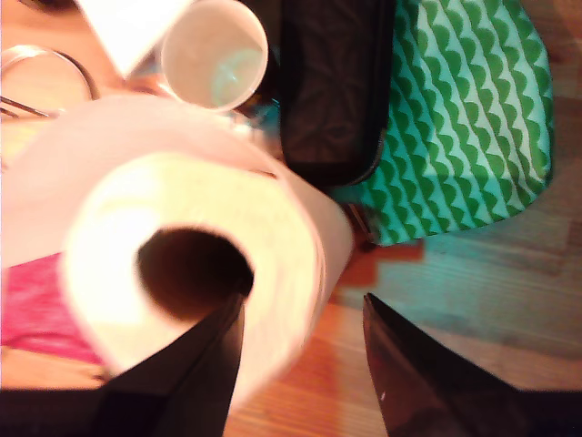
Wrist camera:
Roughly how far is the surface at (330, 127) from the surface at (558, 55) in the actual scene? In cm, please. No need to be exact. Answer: 20
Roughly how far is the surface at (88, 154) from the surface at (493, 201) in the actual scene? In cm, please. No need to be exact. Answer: 27
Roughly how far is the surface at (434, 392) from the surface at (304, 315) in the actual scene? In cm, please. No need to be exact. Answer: 8
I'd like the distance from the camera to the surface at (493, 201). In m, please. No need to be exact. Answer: 0.31
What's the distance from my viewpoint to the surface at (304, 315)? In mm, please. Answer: 151
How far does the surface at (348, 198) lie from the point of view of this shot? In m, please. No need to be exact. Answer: 0.36
